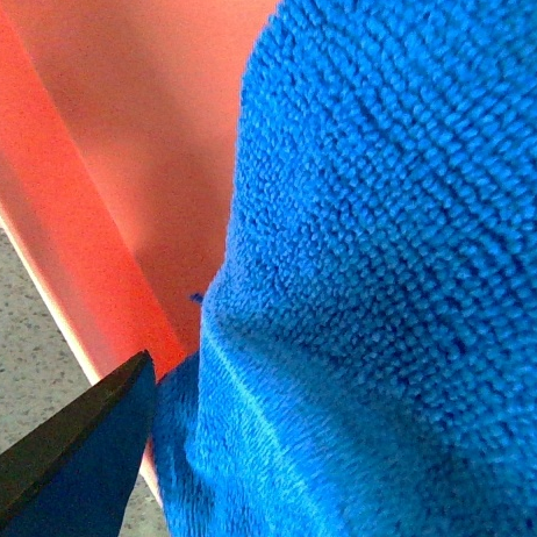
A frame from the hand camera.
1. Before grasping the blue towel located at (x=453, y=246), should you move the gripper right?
Yes
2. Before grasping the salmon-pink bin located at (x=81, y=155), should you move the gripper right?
No
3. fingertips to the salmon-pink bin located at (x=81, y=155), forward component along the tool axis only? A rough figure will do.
17 cm in the pointing direction.
